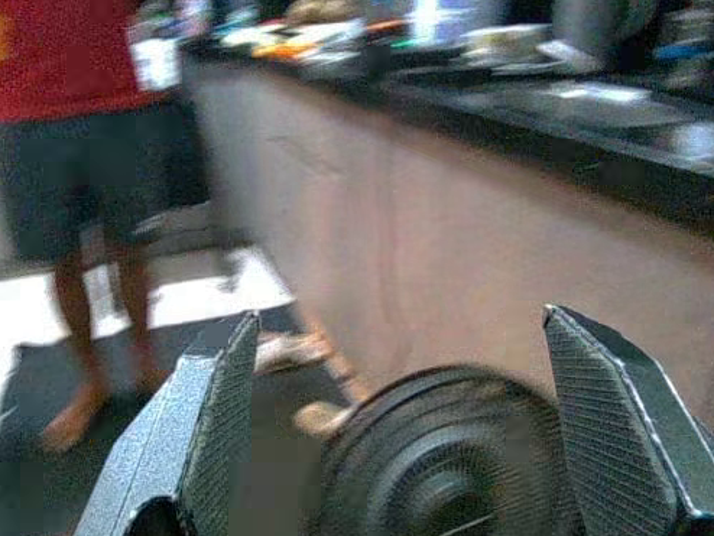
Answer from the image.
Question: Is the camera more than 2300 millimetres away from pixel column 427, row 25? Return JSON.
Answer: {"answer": false}

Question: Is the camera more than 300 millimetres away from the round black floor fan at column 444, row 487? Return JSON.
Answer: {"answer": true}

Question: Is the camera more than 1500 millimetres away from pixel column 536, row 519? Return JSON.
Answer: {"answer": false}

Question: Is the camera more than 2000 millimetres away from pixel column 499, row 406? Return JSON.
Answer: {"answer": false}

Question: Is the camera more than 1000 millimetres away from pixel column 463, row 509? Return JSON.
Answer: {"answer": false}

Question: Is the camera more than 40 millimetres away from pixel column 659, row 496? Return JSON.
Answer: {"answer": true}

